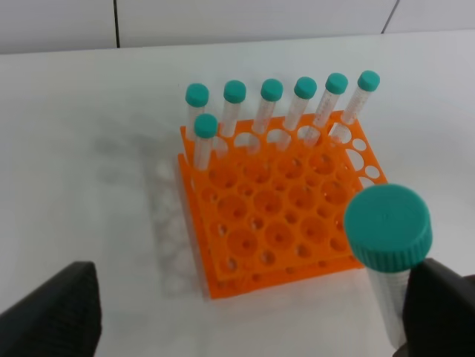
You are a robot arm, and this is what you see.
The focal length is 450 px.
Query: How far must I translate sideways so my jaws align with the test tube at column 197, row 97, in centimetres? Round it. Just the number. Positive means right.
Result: -4
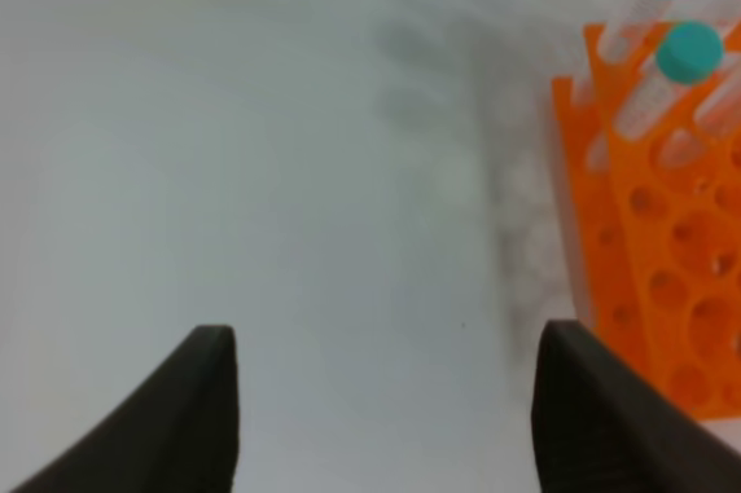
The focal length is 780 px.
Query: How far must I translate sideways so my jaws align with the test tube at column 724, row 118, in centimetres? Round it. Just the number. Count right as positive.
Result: +15
